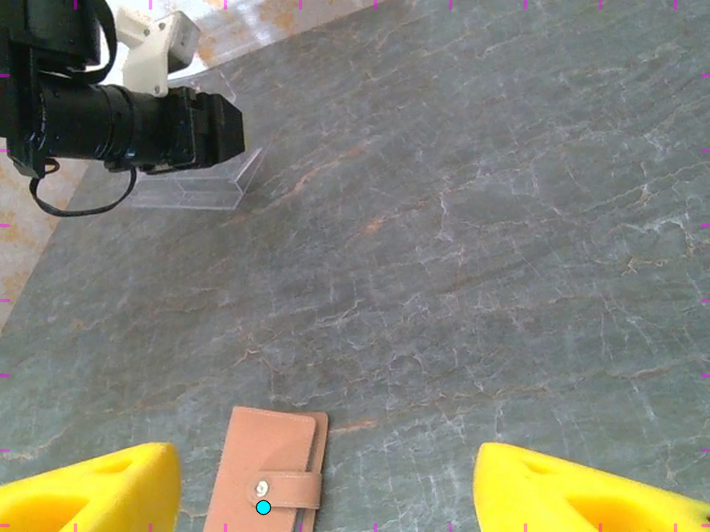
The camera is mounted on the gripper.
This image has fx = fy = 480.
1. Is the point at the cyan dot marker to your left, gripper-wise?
Yes
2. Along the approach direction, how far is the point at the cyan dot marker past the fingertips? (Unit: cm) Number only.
14.8
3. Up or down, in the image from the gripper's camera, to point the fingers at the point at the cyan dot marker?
down
